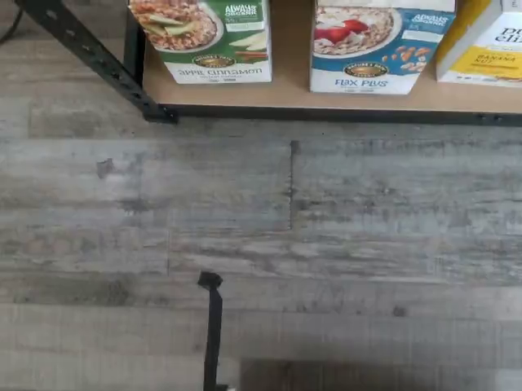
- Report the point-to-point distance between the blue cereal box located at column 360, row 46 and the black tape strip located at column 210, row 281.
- Around 38.5 cm
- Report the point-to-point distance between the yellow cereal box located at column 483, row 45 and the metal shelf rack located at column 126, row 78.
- Around 38.1 cm
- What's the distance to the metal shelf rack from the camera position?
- Around 54.9 cm
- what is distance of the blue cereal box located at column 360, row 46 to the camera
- Around 51.1 cm
